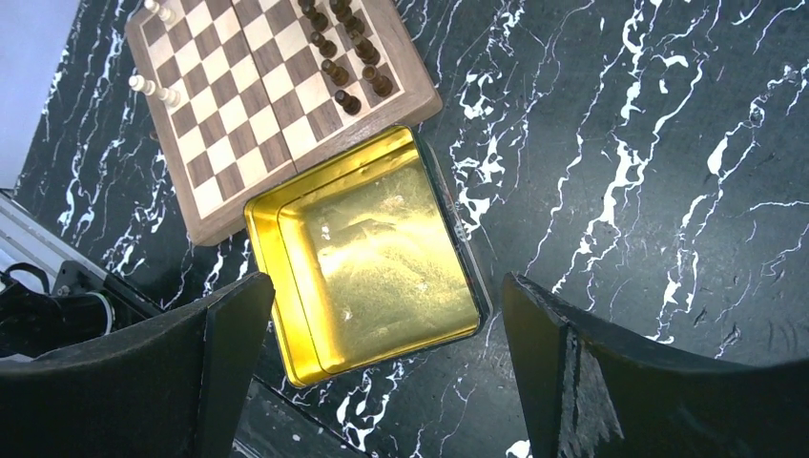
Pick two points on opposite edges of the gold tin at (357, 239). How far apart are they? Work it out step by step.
Real size ≈ 17.9 cm
Opposite edges: (333, 158), (393, 356)
Apparent size = √((393 − 333)² + (356 − 158)²) = 207 px
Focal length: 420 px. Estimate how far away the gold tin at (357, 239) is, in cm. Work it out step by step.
Distance from the camera = focal length × real size ÷ apparent size = 420 × 17.9 ÷ 207 = 36.3 cm
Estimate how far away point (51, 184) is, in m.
0.548
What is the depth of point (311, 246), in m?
0.399
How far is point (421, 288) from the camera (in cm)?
35.7
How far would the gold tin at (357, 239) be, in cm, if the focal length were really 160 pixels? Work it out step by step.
Distance from the camera = focal length × real size ÷ apparent size = 160 × 17.9 ÷ 207 = 13.8 cm
